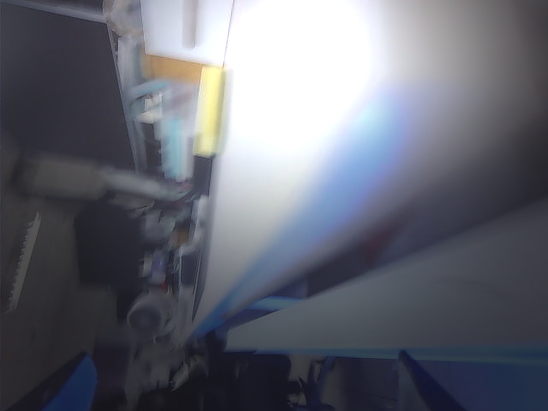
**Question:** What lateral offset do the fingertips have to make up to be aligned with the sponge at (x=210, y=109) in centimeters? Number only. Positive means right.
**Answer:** -9.0

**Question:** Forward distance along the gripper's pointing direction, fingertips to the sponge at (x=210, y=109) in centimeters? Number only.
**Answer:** 43.2

